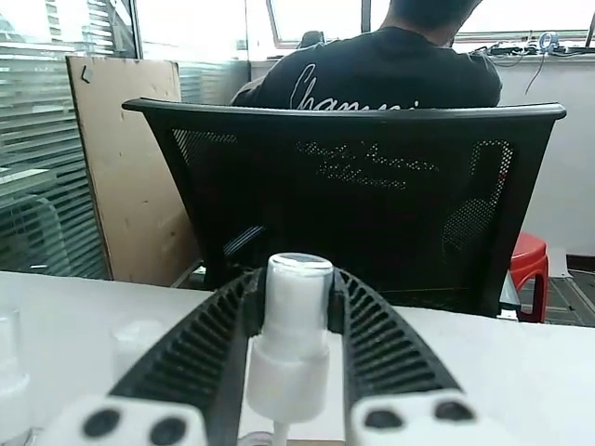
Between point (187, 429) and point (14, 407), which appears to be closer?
point (187, 429)

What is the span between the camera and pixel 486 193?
457 millimetres

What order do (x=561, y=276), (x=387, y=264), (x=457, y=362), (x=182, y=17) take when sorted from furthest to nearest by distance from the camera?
1. (x=561, y=276)
2. (x=182, y=17)
3. (x=387, y=264)
4. (x=457, y=362)

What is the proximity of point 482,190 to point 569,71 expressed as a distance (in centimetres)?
157.5

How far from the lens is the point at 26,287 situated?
1.451 feet

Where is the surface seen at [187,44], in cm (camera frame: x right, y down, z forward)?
(-40.8, -61.6, 144.4)

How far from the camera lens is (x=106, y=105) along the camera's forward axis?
106.0 centimetres

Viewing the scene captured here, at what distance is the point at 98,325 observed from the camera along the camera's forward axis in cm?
38.2

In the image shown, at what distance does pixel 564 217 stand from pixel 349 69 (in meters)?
1.59

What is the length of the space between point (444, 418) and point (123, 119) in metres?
1.21

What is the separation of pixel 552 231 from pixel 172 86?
1.68 m

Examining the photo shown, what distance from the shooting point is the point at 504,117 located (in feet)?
1.20

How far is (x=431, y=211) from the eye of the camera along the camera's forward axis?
48.1 centimetres

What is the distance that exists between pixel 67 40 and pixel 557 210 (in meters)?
1.90

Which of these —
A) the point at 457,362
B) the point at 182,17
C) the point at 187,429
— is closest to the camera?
the point at 187,429

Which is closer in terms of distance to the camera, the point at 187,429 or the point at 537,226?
the point at 187,429

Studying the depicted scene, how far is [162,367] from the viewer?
9.1cm

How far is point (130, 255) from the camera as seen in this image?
47.61 inches

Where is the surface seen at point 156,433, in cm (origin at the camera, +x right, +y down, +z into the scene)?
(-2.6, 3.6, 7.3)

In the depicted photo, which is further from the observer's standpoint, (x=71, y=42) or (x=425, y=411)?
(x=71, y=42)

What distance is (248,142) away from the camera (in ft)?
1.50

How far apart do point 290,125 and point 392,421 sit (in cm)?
34.7

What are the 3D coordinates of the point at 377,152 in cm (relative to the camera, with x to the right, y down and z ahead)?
(7.2, -7.1, 42.2)
